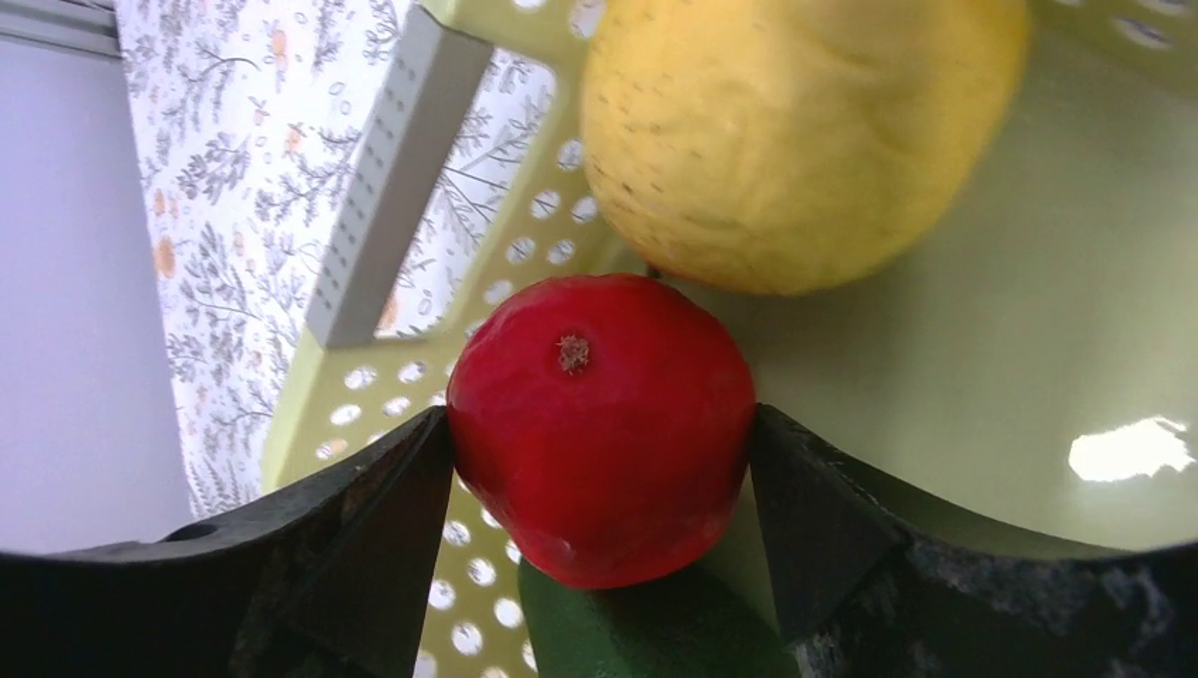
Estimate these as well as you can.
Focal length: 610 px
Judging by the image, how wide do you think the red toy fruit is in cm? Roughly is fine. 6 centimetres.
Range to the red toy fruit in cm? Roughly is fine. 12 centimetres.
